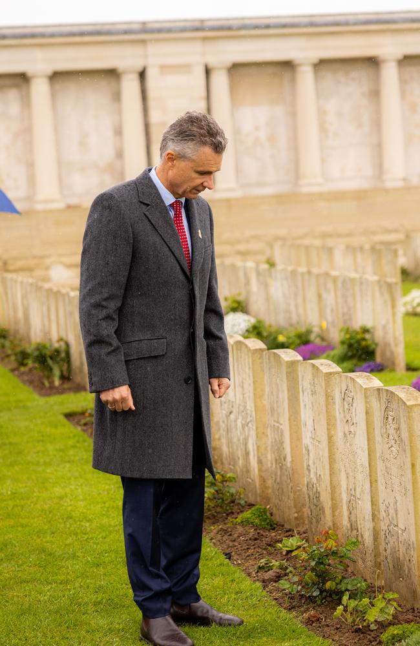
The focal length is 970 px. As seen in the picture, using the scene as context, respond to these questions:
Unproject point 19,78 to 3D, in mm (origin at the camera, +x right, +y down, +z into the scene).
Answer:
(-3960, -5089, 20219)

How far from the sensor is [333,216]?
20.8m

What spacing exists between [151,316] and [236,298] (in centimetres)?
856

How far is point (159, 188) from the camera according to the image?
3.94 meters

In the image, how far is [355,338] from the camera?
9.66m

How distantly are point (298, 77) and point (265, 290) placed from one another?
10.7 m

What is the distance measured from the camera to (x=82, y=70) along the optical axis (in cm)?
2038

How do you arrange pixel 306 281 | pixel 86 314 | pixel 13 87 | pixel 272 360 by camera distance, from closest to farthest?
pixel 86 314, pixel 272 360, pixel 306 281, pixel 13 87

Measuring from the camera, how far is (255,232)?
20.3m

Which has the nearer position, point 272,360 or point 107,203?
point 107,203

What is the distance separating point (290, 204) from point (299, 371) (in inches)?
633

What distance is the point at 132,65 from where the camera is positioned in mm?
20188

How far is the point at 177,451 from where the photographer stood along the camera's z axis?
3855mm

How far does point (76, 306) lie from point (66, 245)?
982cm

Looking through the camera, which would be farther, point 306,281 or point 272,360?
point 306,281

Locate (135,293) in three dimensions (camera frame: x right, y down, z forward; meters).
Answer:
(-0.30, -0.12, 3.86)

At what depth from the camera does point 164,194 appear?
3.95 meters

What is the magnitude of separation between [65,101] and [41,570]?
17.0m

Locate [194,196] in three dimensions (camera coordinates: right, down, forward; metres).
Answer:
(-0.06, -0.52, 3.97)

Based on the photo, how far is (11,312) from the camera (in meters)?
13.7

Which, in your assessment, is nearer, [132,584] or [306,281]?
[132,584]

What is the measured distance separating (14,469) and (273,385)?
7.86ft

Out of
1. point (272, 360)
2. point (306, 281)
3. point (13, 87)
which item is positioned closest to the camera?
point (272, 360)
